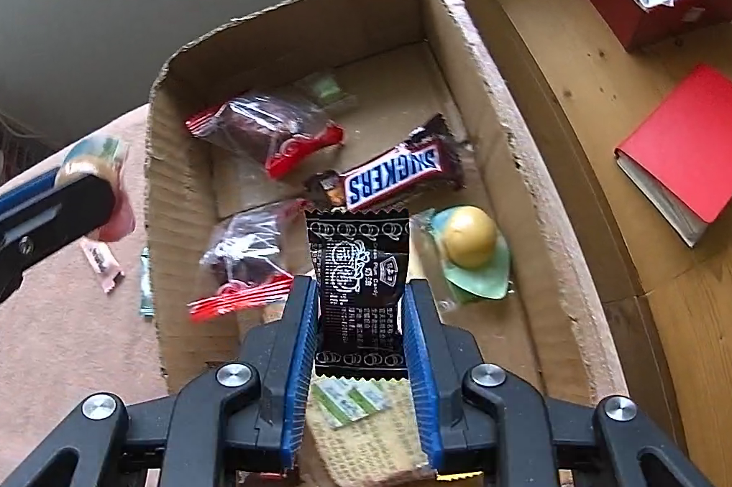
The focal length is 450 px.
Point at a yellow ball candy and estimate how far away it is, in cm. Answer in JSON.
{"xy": [469, 232], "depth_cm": 20.2}
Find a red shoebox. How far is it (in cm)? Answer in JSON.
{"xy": [633, 24], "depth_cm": 45.5}
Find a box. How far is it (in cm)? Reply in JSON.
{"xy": [405, 50], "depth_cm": 27.2}
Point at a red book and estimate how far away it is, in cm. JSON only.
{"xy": [689, 157], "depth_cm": 39.9}
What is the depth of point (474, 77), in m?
0.199
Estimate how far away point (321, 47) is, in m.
0.264
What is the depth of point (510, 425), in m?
0.064
